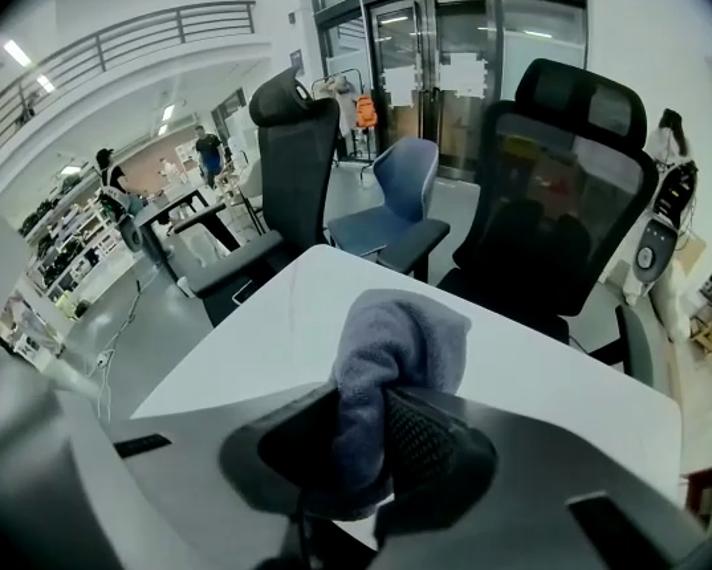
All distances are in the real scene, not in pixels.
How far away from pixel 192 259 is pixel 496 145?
2539 millimetres

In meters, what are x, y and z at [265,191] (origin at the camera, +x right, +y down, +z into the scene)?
(-0.397, -0.410, 0.795)

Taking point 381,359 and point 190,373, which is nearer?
point 381,359

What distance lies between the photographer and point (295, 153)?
579 mm

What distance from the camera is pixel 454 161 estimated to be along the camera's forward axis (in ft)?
7.440

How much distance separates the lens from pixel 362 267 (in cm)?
30.9

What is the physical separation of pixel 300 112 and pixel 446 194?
2.215 meters

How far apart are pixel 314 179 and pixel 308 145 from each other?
11.0 cm

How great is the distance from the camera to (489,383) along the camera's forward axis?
0.550 ft

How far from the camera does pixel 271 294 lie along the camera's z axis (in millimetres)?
297

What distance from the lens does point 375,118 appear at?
224.6cm

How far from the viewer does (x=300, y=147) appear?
1.816ft

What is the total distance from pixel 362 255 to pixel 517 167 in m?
0.633

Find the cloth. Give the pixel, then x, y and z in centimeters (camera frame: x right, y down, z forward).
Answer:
(393, 353), at (1.8, 3.4, 9.6)

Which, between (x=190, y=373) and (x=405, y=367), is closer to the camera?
(x=405, y=367)

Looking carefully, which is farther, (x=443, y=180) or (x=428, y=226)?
(x=443, y=180)

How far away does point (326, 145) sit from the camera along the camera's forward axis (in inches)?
19.00

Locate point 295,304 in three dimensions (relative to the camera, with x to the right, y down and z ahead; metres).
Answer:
(-0.087, 0.027, 0.278)
